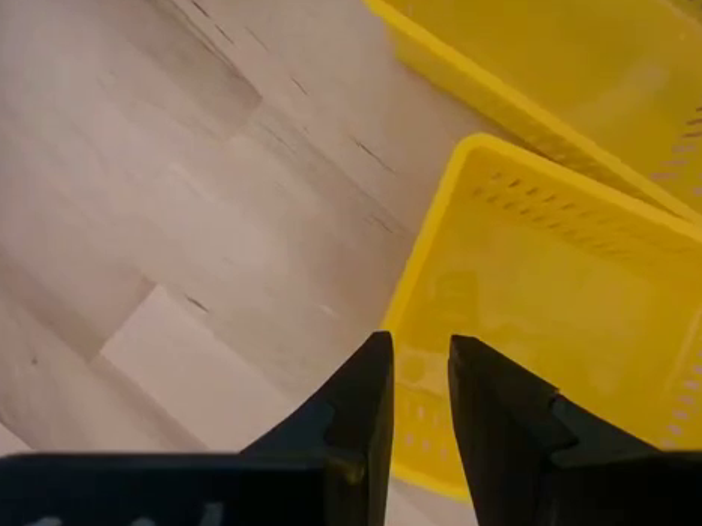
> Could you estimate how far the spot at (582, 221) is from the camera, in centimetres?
Looks like 18.3 centimetres.
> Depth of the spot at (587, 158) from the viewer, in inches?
It's roughly 6.4 inches from the lens.
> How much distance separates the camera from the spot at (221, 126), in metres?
0.214 metres.
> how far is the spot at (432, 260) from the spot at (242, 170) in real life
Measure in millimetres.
roughly 91 millimetres
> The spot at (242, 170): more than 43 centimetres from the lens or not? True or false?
False
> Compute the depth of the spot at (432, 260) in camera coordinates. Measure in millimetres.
The camera is 212 millimetres from the spot at (432, 260).
